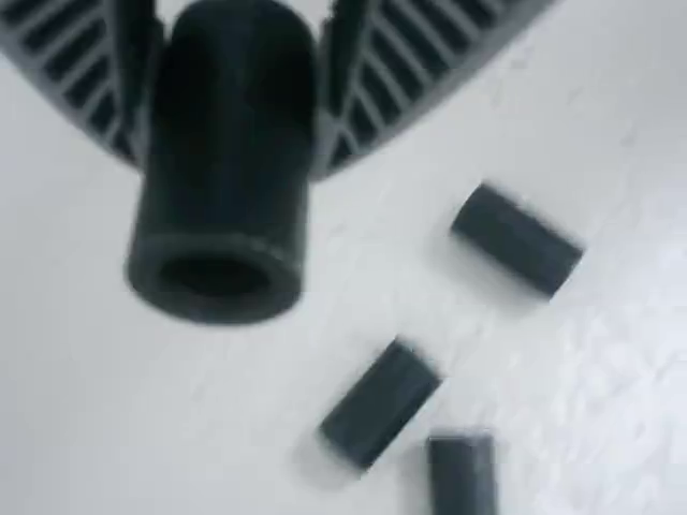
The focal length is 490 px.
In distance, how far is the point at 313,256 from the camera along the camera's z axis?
28.1cm

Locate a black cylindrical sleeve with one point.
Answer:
(216, 216)

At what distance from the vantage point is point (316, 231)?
281 mm
